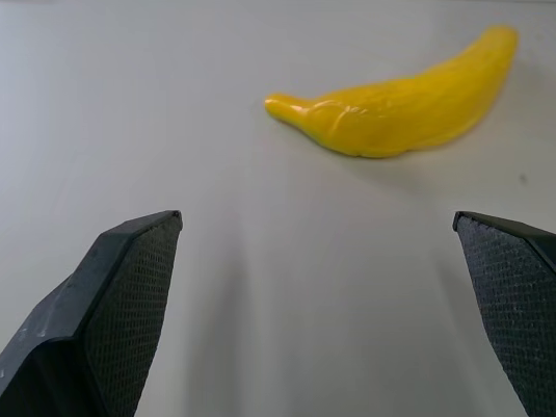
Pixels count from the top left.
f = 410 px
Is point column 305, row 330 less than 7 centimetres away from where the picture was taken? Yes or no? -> No.
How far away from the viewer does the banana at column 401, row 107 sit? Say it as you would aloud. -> Seventeen centimetres.
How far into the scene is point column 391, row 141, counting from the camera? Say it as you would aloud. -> Eighteen centimetres.
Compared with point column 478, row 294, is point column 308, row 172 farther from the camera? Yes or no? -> Yes.
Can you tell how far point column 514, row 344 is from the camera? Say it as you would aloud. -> Eight centimetres.
